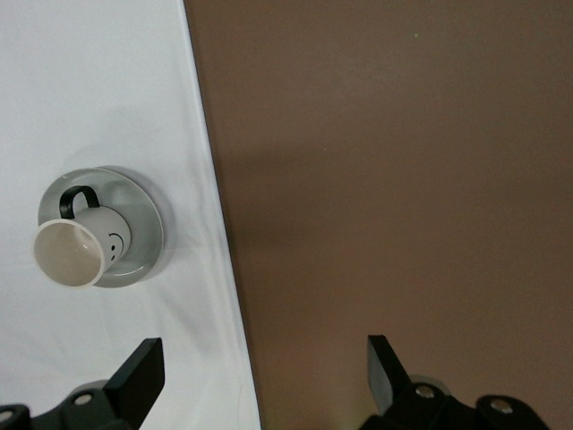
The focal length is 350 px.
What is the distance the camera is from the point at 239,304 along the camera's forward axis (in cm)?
54.3

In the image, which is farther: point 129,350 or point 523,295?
point 129,350

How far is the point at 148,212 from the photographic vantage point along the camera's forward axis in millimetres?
501

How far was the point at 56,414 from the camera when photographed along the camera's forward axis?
0.10 meters

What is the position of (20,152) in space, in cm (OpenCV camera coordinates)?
(-38.4, -9.1, 49.0)

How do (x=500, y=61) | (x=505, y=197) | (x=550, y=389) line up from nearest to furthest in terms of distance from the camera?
(x=500, y=61), (x=505, y=197), (x=550, y=389)

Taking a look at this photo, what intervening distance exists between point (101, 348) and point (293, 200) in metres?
0.41

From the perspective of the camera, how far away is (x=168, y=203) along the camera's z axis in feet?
1.64

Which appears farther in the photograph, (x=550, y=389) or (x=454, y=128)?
(x=550, y=389)

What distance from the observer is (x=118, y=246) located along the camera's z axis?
18.72 inches

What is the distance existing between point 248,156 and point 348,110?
14.7 cm

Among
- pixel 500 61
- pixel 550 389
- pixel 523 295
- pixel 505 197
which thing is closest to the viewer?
pixel 500 61

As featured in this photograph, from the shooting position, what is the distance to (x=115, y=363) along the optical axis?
0.59 meters

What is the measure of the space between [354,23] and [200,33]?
7.60 inches

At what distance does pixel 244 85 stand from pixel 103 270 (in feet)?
0.98

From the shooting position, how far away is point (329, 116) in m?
0.46

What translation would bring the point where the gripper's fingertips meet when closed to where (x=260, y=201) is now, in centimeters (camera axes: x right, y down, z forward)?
(-3.0, -8.2, 33.1)

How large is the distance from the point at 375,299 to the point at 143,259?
0.36m

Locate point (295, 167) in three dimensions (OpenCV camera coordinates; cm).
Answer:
(1.0, -6.8, 47.8)

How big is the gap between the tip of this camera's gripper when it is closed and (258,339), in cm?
42.2

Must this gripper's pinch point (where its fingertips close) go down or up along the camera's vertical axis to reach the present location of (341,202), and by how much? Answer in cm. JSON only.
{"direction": "up", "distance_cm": 7.9}

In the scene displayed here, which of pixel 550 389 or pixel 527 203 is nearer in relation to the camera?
pixel 527 203

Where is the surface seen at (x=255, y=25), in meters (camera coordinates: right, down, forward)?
(-0.041, -0.238, 0.430)

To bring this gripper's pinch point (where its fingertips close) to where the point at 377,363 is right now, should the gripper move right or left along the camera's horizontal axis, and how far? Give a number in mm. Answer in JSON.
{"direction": "right", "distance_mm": 44}

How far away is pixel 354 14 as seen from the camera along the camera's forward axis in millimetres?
422

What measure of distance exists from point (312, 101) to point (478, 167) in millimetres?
242

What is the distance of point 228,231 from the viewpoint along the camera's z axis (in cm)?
51.0
